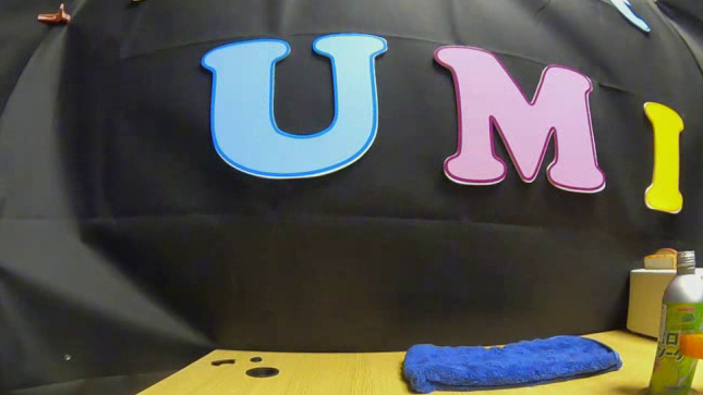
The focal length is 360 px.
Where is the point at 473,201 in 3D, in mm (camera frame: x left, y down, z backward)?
(-224, 1, -618)

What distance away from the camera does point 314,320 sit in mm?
600

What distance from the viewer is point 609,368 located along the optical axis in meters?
0.364

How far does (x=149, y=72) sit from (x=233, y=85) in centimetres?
21.2

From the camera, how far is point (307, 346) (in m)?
0.597

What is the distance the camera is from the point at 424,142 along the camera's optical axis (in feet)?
2.045

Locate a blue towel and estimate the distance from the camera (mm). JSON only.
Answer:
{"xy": [508, 365], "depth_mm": 416}

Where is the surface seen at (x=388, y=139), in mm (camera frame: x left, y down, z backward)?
(-67, -120, -622)

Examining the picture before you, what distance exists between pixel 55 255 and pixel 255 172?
455mm

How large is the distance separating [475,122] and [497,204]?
0.178 meters

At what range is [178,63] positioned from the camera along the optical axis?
62.5 cm

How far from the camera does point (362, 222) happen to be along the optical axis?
610 millimetres

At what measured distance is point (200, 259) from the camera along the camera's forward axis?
594mm

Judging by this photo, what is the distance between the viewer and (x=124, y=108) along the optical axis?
0.608 m

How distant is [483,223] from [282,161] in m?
0.382
